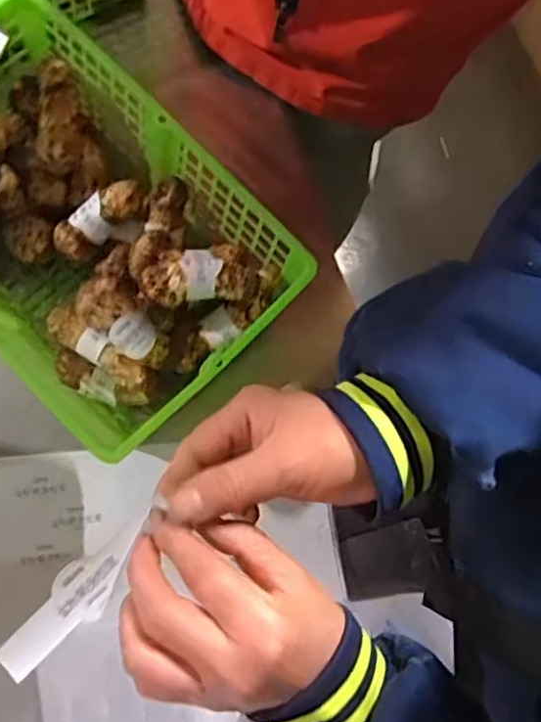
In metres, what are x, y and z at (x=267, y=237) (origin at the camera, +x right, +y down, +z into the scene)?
(-0.004, -0.095, 0.487)

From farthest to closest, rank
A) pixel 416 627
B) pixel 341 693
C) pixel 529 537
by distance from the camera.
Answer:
pixel 416 627, pixel 529 537, pixel 341 693

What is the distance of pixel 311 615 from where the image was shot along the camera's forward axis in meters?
0.28

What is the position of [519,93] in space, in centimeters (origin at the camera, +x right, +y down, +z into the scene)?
(52.5, -56.7, 140.5)

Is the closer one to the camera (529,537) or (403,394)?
(403,394)

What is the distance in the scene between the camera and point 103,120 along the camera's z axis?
1.831ft

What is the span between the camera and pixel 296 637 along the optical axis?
0.26m

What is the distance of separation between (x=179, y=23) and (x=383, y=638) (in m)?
0.57

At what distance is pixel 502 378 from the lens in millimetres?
296

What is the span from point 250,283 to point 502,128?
3.912ft

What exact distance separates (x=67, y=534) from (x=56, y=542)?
0.01m

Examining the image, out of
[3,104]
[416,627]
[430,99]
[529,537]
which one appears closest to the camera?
[529,537]

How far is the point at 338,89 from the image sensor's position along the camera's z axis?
0.58 m

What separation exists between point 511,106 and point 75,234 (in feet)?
4.03

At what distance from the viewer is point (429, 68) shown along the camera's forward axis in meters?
0.57

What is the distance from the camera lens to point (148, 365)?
0.47 metres

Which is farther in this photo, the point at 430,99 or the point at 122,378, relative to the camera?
the point at 430,99

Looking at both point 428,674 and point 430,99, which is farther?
point 430,99

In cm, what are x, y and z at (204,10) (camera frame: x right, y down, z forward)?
(-6.2, -32.1, 57.9)

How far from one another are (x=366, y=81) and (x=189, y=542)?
459mm

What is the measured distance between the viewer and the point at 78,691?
1.496ft

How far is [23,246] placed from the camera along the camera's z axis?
503 mm

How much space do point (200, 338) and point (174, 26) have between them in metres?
0.33
